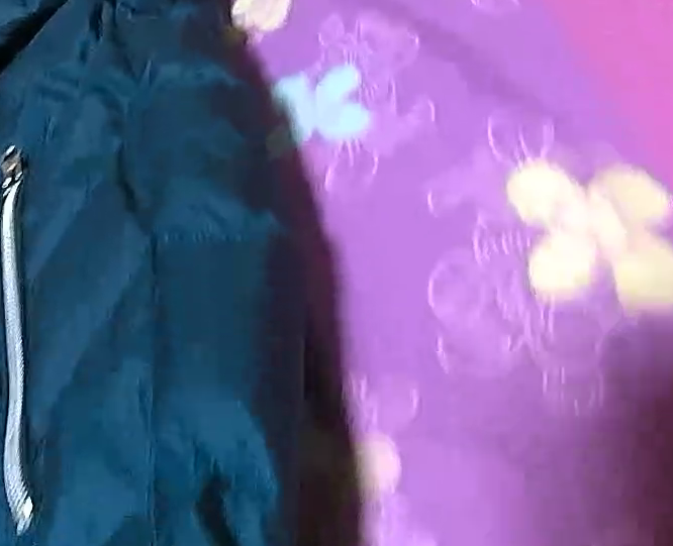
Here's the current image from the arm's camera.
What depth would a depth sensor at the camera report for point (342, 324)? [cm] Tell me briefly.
14.6 cm or so.
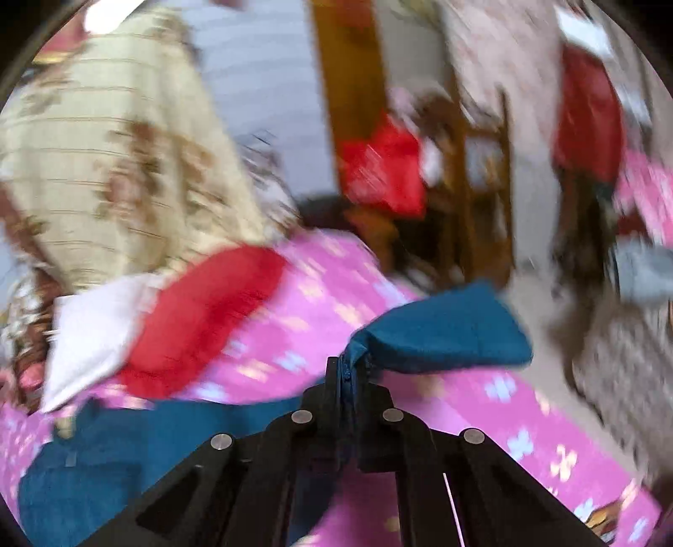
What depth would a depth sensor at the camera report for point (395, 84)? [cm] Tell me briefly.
81.6 cm or so.
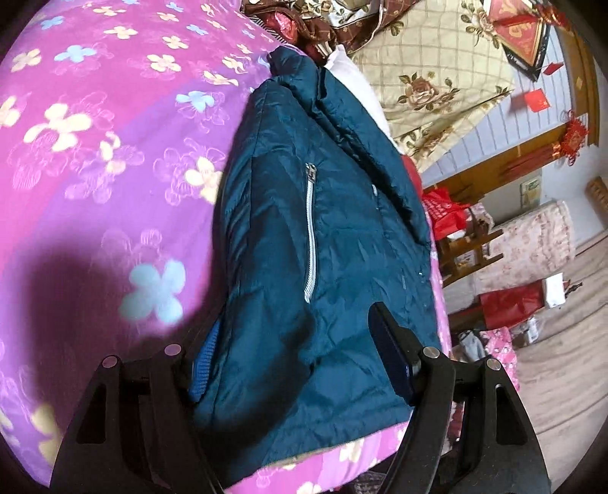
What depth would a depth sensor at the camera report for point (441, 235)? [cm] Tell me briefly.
133.5 cm or so.
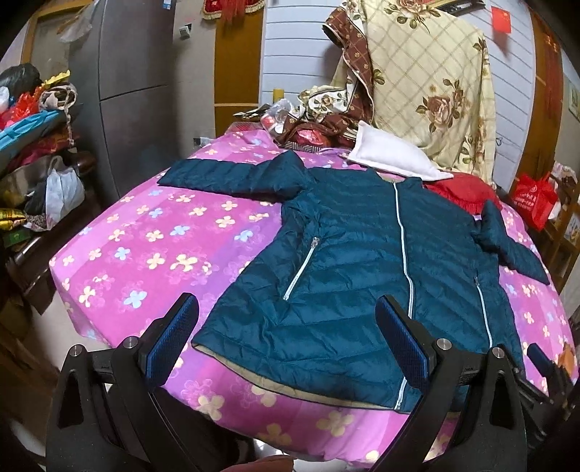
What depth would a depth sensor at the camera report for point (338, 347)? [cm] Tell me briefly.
23.0 cm or so.
